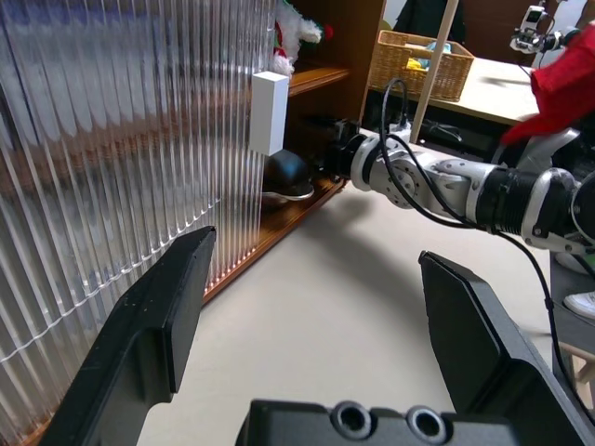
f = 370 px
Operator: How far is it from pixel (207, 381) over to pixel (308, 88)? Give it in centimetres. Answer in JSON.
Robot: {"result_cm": 27.4}
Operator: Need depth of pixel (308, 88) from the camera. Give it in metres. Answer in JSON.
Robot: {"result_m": 0.358}
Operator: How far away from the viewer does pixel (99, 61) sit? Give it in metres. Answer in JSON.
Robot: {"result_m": 0.161}
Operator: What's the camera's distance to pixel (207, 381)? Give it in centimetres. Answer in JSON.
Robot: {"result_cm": 25.9}
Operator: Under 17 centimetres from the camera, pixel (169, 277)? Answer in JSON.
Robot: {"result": true}
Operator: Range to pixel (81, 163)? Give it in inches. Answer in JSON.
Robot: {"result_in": 6.7}
